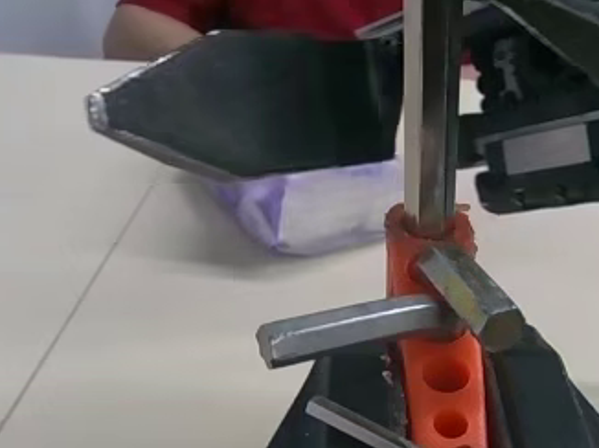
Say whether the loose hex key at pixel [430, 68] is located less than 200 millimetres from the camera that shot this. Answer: yes
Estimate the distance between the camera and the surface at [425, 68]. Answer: 76 millimetres
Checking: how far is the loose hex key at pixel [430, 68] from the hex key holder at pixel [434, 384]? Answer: 33 millimetres
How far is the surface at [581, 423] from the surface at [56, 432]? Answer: 241 millimetres
